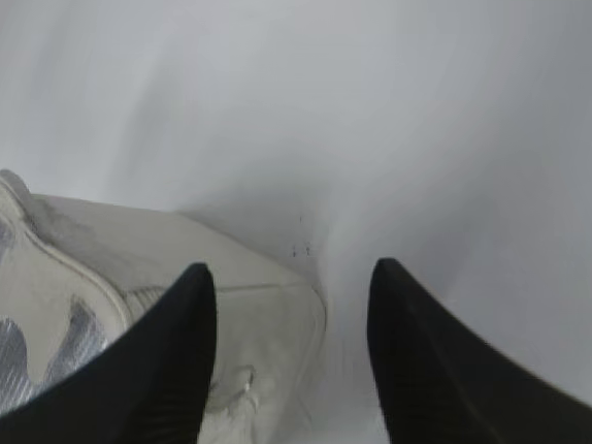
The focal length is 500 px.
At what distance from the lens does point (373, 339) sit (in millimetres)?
114

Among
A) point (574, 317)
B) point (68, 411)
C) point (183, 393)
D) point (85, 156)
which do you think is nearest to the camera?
point (68, 411)

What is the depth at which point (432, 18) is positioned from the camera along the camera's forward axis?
10.27 inches

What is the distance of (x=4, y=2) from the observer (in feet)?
1.771

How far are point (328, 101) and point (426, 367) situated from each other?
227mm

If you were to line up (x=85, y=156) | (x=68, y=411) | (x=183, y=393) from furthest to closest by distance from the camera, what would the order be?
(x=85, y=156) → (x=183, y=393) → (x=68, y=411)

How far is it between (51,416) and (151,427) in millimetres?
14

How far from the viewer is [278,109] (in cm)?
30.6

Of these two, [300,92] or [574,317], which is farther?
[300,92]

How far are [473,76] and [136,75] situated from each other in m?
0.258

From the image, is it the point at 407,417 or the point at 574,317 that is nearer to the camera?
the point at 407,417

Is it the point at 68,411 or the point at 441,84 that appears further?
the point at 441,84

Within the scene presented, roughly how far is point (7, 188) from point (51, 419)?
22.3 cm

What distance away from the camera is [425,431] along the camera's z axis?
0.262 ft

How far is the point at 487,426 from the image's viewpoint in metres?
0.061

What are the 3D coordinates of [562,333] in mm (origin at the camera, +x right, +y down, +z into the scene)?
(105, 43, 203)

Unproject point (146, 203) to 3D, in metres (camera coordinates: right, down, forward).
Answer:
(-0.107, -0.013, 0.363)

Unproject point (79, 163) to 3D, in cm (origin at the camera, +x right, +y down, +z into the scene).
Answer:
(-17.7, -4.8, 41.5)

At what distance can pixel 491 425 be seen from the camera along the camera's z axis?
62mm

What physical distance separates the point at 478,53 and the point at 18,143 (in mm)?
421

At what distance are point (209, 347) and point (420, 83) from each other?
19.3cm

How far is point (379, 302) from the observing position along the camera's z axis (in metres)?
0.110

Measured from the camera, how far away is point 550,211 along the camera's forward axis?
21.5cm
